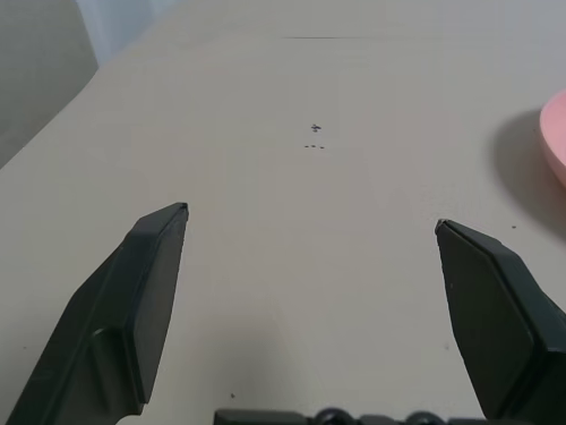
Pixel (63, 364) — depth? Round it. Looks like 0.07 m.
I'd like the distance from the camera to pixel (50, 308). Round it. It's about 0.21 m away.
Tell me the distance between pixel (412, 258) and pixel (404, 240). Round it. 0.01 m or so.
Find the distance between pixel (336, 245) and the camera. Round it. About 0.23 m from the camera.
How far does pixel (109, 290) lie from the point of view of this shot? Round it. Approximately 0.09 m.
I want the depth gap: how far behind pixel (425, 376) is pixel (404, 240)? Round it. Around 0.05 m, I think.
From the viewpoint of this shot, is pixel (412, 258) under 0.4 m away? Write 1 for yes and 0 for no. 1
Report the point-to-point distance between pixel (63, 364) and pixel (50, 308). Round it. My estimate is 0.17 m.
